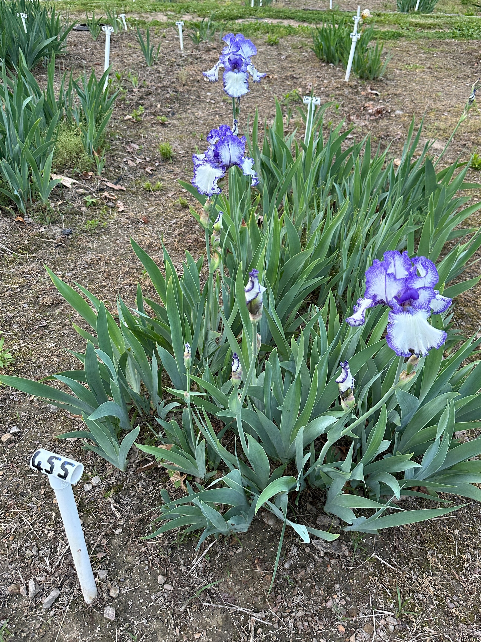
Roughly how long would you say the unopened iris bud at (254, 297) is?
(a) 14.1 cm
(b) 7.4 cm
b
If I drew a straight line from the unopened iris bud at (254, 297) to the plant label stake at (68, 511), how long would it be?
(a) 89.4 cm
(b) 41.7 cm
b
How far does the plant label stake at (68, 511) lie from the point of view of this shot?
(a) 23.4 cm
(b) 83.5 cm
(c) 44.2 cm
b
